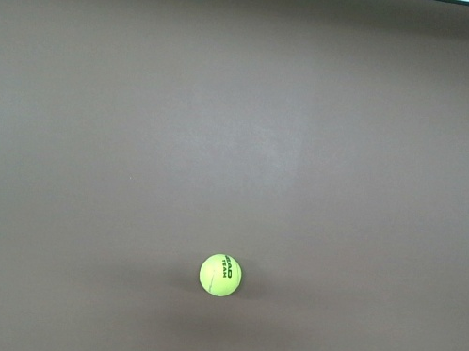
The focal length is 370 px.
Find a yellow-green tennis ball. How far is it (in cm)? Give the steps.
Location: (220, 271)
Edge pixels: (200, 275), (241, 275)
Size in pixels = 241 - 200 = 41 px
Actual size ≈ 6.4 cm
Depth = focal length × actual size / size in pixels = 370 × 6.4 / 41 = 57.8 cm
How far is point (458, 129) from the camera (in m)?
0.587
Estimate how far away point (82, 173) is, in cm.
60.1
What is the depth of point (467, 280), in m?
0.608
